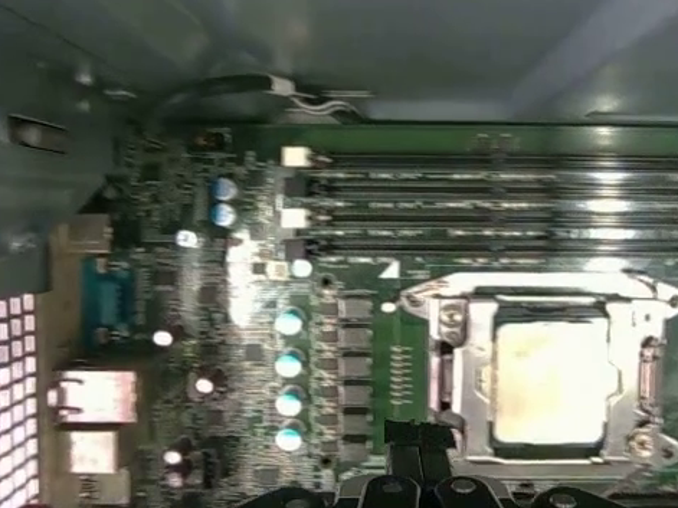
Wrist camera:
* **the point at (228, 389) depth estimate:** 22cm.
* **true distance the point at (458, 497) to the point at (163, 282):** 14cm.
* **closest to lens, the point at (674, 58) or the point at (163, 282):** The point at (674, 58).
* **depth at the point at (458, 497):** 11cm.
